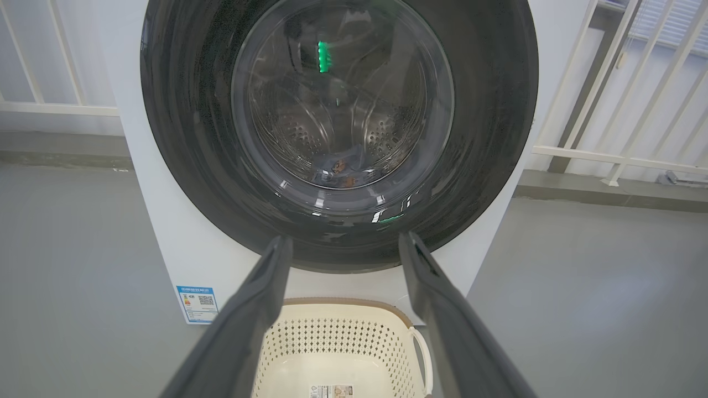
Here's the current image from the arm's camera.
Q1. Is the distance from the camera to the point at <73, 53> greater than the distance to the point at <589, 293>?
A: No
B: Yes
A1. B

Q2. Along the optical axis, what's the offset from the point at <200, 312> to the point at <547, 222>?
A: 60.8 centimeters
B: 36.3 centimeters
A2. A

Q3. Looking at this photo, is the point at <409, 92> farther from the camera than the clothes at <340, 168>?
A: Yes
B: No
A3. B

